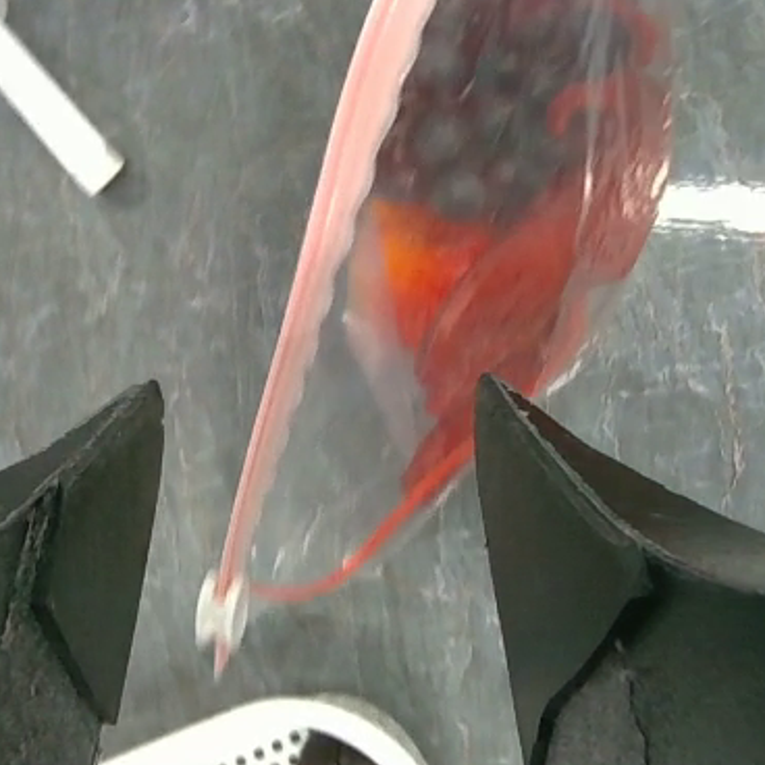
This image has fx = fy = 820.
the white basket at 242,753 L/R: left
the white basket at 242,753 distance to camera: 40.7 cm
